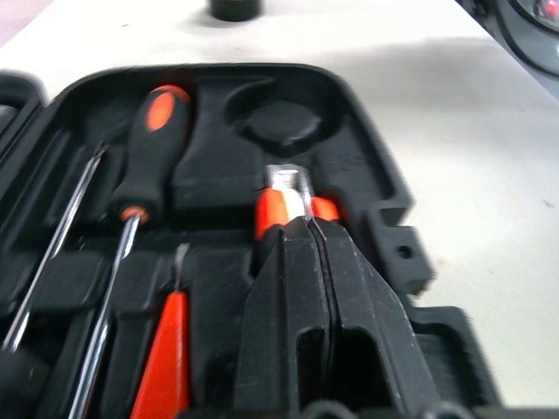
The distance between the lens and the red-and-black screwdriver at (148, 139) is 0.14 m.
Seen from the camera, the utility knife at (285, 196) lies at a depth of 0.12 m.
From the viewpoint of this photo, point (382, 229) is 0.11 m away.
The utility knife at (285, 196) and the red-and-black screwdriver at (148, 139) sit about 0.06 m from each other.
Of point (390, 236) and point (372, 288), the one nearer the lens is point (372, 288).
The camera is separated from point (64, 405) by 0.08 m.
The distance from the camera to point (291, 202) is 0.12 m.
